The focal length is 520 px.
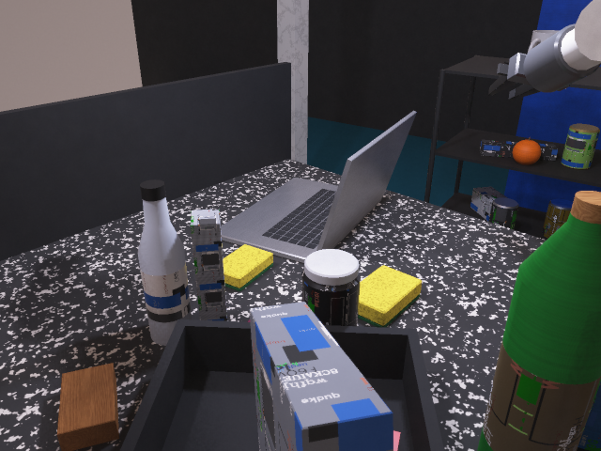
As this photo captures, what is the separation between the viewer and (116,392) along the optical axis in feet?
2.10

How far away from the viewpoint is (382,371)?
2.155 ft

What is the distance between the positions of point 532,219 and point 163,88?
1230 millimetres

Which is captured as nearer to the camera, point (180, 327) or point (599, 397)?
point (599, 397)

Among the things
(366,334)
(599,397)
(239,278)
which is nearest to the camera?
(599,397)

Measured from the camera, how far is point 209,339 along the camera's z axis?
2.132 ft

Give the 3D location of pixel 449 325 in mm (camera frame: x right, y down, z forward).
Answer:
(221, 148, 766)

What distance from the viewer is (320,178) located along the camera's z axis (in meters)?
1.29

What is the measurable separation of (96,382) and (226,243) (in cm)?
41.3

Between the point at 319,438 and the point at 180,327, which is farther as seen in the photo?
the point at 180,327

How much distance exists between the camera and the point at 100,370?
63.5 centimetres

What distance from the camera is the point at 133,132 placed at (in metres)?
1.04

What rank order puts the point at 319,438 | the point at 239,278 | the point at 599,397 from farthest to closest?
the point at 239,278
the point at 599,397
the point at 319,438

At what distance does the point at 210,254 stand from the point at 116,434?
9.23 inches

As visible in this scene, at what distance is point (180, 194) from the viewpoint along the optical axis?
1182 millimetres

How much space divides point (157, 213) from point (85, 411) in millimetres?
241

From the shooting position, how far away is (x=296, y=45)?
242.4cm

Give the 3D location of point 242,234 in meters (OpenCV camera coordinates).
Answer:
(-0.111, 0.017, 0.996)

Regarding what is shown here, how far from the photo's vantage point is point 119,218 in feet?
3.55

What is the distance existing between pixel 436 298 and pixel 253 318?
1.479ft

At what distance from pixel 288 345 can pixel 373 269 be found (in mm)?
529

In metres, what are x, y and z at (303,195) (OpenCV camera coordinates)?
(0.007, -0.067, 1.163)

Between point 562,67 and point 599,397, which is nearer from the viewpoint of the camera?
point 599,397
